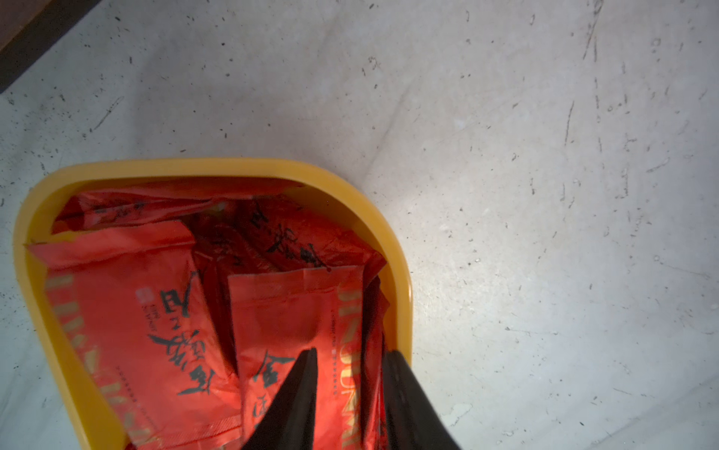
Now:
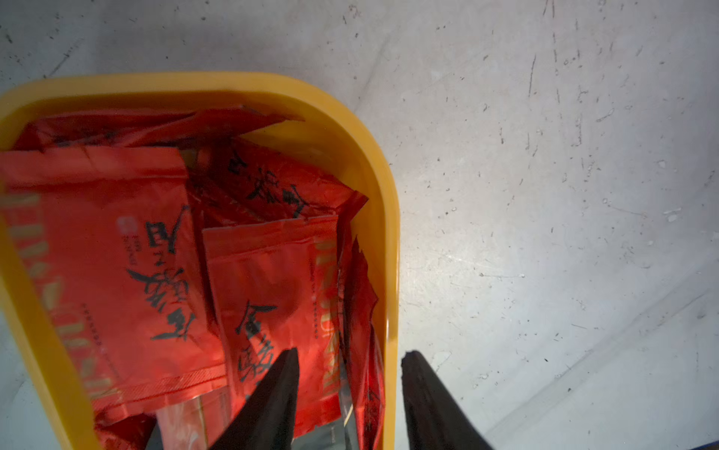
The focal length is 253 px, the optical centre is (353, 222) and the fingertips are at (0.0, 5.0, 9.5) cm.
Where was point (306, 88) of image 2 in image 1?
[310, 170]
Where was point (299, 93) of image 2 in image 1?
[303, 176]
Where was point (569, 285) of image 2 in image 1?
[610, 346]
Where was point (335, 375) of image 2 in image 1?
[355, 436]
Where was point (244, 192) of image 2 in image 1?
[265, 245]
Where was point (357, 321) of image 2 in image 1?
[375, 376]
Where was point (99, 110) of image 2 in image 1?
[126, 187]
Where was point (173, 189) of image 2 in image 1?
[182, 256]
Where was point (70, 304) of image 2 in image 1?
[107, 368]
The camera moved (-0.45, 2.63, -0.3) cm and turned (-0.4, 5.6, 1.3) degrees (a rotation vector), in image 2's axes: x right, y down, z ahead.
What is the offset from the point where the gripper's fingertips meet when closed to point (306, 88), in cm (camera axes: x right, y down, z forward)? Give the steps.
Same point in image 1: (310, 170)
Lens distortion: small
With the camera's turn undone = (310, 170) rotated by (0.4, -5.6, -1.3) degrees = (283, 168)
Shift in y = 168 − 88 = 80 px
Pixels from centre = 168 − 222 = -54 px
Depth = (focal length × move down − pixels from centre × move ahead) / shift = (253 × 2.63 − (-54) × (-0.3)) / 80 = (665.39 − 16.2) / 80 = 649.19 / 80 = 8.1 cm
Right of the camera ≈ -1.5 cm
Down from the camera ≈ -4.0 cm
From the fingertips = (right, down, depth) − fingertips = (-1.5, -4.0, 8.1) − (0.0, 5.0, 9.5) = (-1.5, -9.0, -1.4) cm
Is that point where the fingertips would close? no
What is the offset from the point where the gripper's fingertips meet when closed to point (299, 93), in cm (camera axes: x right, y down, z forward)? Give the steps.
Same point in image 1: (303, 176)
Lens distortion: small
With the camera's turn undone = (303, 176) rotated by (0.4, -5.6, -1.3) degrees = (276, 174)
Shift in y = 174 − 93 = 81 px
Pixels from centre = 174 − 222 = -48 px
Depth = (focal length × move down − pixels from centre × move ahead) / shift = (253 × 2.63 − (-48) × (-0.3)) / 81 = (665.39 − 14.4) / 81 = 650.99 / 81 = 8.0 cm
Right of the camera ≈ -1.7 cm
Down from the camera ≈ -3.8 cm
From the fingertips = (right, down, depth) − fingertips = (-1.7, -3.8, 8.0) − (0.0, 5.0, 9.5) = (-1.7, -8.8, -1.5) cm
Is that point where the fingertips would close? no
